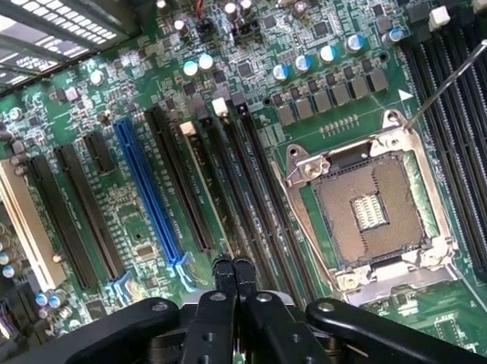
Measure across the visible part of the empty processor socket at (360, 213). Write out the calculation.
True span ≈ 7.5 cm
Endpoints: (308, 231), (437, 187)
Apparent span = √((437 − 308)² + (231 − 187)²) = 136 px
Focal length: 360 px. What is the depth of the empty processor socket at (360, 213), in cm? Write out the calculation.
Distance = focal length × true span ÷ apparent span = 360 × 7.5 ÷ 136 = 19.9 cm
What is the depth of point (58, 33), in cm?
16.5
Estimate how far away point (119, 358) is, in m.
0.089
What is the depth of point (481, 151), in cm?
19.0
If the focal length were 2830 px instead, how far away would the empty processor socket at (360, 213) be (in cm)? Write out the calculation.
Distance = focal length × true span ÷ apparent span = 2830 × 7.5 ÷ 136 = 156.1 cm
